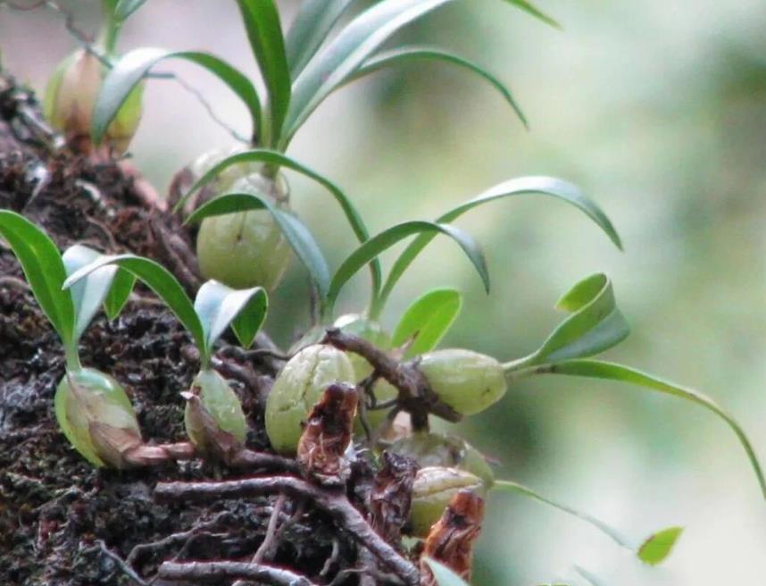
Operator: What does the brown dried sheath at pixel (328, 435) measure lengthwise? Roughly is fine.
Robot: 0.02 m
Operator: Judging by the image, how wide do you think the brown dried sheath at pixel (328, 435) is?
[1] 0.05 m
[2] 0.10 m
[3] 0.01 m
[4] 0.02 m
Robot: 3
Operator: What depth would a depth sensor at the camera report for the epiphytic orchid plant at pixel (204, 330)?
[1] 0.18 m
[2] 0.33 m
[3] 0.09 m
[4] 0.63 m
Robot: 2
